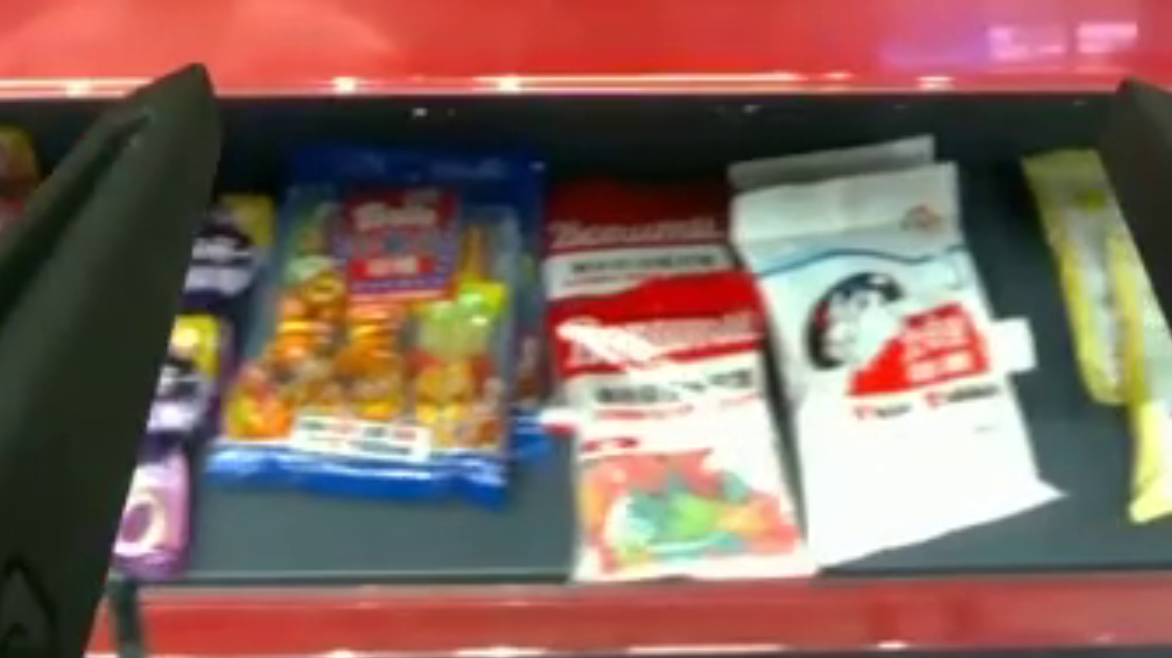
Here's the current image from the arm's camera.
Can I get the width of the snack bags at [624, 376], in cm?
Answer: Around 10.6 centimeters, I'd say.
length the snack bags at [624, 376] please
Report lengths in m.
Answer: My estimate is 0.162 meters.
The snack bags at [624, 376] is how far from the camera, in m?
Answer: 0.636 meters, roughly.
